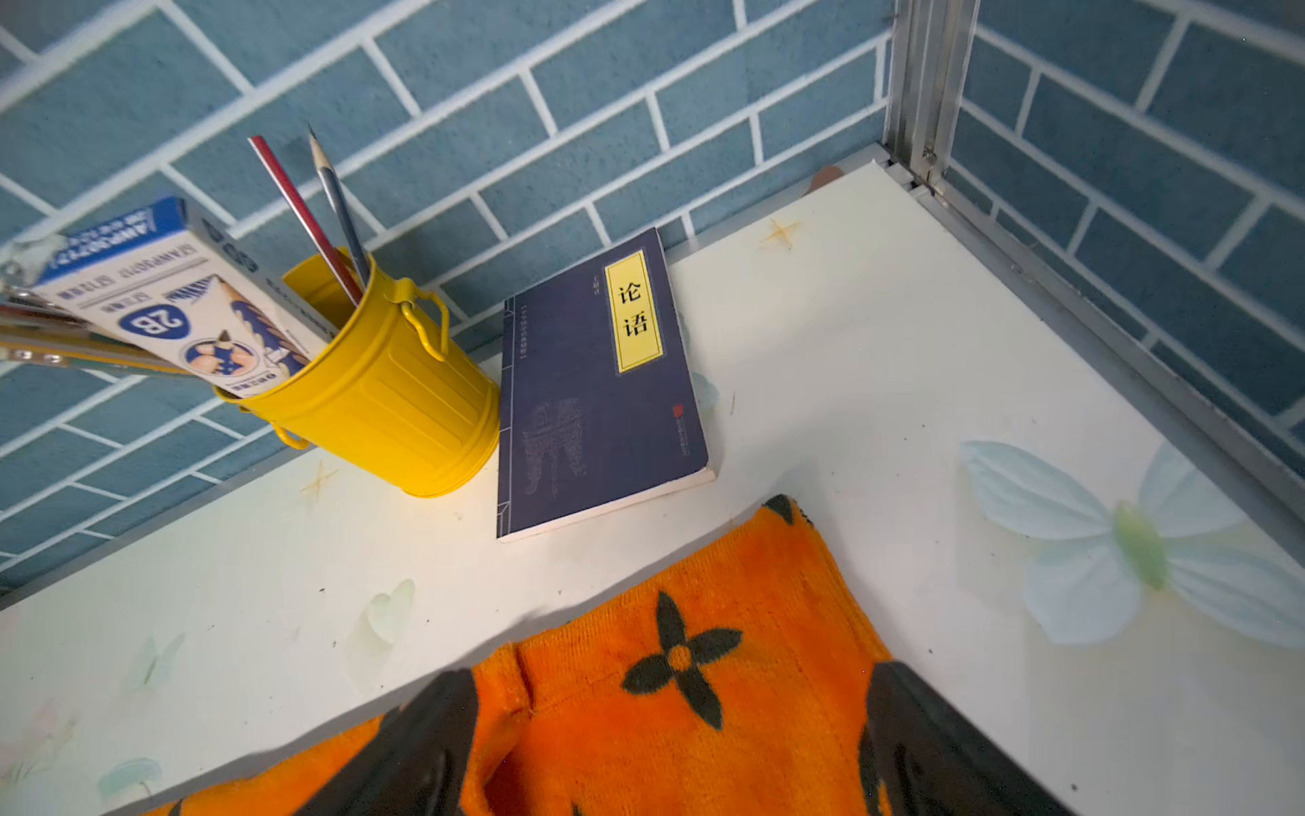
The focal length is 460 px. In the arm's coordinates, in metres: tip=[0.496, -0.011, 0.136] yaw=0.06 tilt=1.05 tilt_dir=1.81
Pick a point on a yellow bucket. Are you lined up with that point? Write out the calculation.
Yellow bucket: pixel (380, 410)
Spot straight below the gripper: (749, 708)
Gap right in the picture ≈ -0.171 m
Gap up in the picture ≈ 0.125 m
Picture right, in the arm's axes = (cos(yaw), sin(yaw)) = (cos(0.06), sin(0.06)) = (0.998, 0.060)
Picture up, in the arm's axes = (-sin(yaw), cos(yaw)) = (-0.060, 0.998)
Move = gap right × picture right + gap up × picture up = -0.171 × (0.998, 0.060) + 0.125 × (-0.060, 0.998) = (-0.178, 0.114) m
New position = tip + move = (0.496, -0.011) + (-0.178, 0.114) = (0.318, 0.103) m
Length of the move = √((-0.178)² + 0.114²) = 0.211 m
Lined up (within 0.02 m)? 0.211 ≥ 0.02, so no
